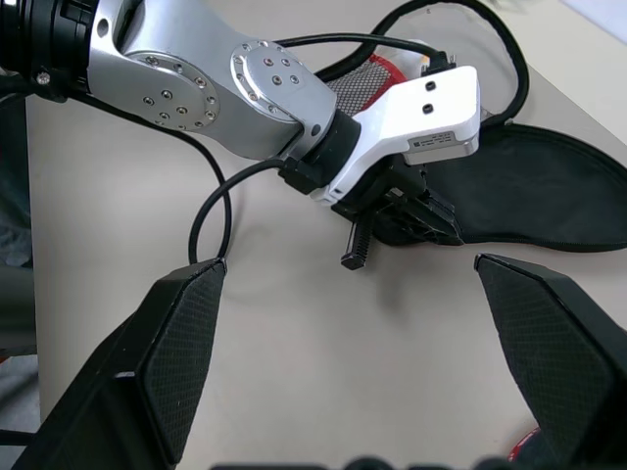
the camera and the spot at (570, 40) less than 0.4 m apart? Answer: no
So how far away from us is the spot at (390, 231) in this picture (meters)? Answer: approx. 0.299 m
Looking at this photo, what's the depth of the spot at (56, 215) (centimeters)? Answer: approx. 30.4 cm
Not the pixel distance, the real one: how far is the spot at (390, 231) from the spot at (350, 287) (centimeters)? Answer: approx. 5.4 cm
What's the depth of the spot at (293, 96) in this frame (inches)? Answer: approx. 8.2 in
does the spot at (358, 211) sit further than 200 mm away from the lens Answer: yes
